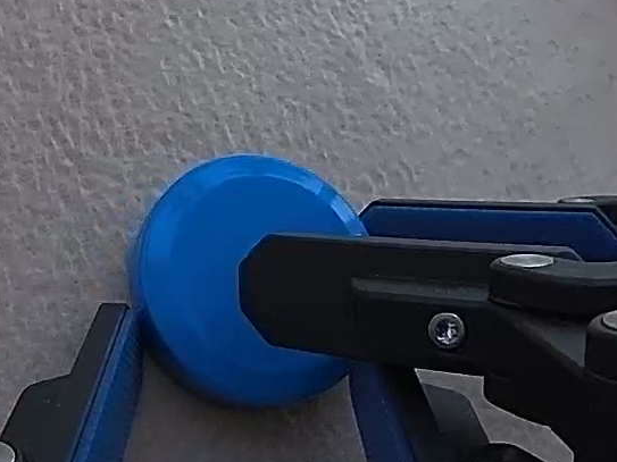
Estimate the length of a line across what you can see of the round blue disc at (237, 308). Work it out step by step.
Physical size ≈ 4.7 cm
Opposite edges: (225, 402), (259, 156)
Size in the image = √((259 − 225)² + (402 − 156)²) = 248 px
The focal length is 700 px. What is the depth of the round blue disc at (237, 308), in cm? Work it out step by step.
Distance from the camera = focal length × physical size / size in the image = 700 × 4.7 / 248 = 13.3 cm
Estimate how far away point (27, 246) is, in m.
0.127
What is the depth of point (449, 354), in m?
0.084
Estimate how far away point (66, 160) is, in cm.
13.8
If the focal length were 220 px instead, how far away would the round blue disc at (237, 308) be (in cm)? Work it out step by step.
Distance from the camera = focal length × physical size / size in the image = 220 × 4.7 / 248 = 4.2 cm
